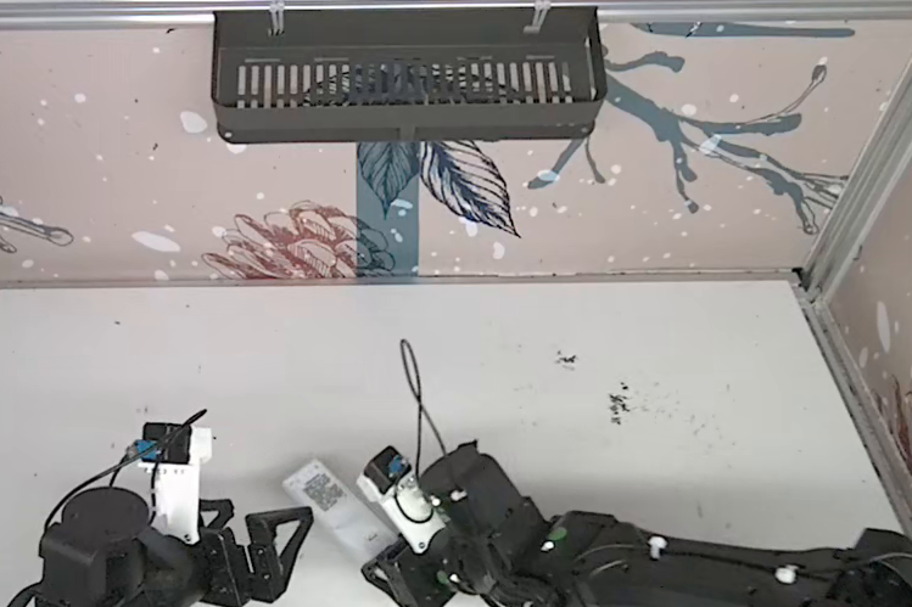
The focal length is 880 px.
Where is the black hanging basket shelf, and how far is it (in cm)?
(279, 77), 97.7 cm
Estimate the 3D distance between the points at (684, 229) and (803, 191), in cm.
15.4
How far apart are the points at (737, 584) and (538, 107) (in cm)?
58.8
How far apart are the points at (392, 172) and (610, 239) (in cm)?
33.1
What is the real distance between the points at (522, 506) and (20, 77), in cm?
78.0
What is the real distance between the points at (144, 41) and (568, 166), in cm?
55.7
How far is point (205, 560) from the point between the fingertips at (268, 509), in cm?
10.2
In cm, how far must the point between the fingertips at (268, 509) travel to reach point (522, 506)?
21.9
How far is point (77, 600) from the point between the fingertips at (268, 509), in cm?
22.7
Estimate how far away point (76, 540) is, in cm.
56.8
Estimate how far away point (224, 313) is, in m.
1.25
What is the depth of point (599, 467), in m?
1.06
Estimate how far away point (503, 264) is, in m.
1.27
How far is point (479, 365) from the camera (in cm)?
115.2
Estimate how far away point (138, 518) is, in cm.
59.4
